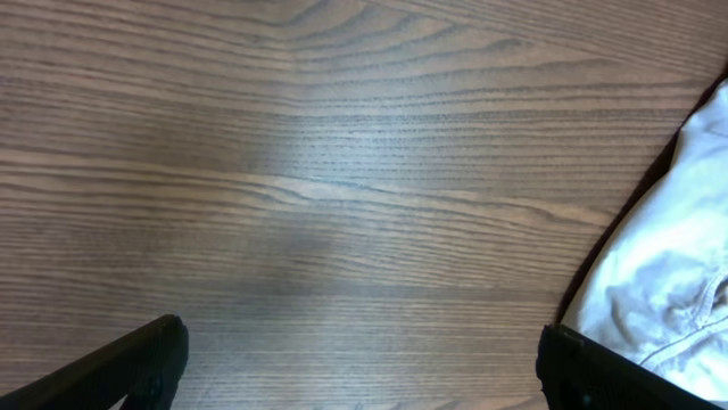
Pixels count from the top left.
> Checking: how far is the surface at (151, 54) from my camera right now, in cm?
It's about 22.2 cm away.
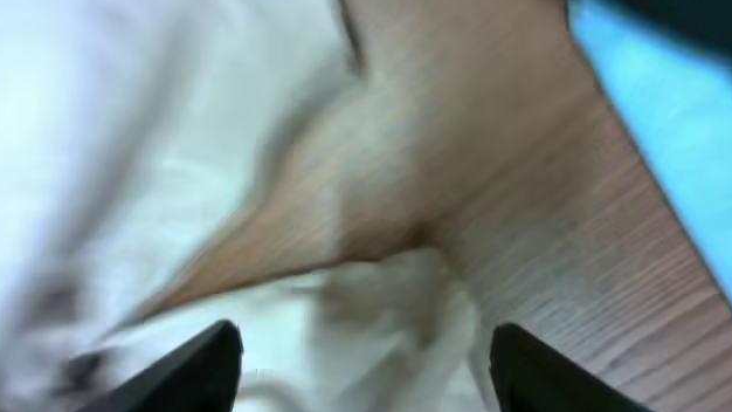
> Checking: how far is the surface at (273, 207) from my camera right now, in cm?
It's about 18.8 cm away.
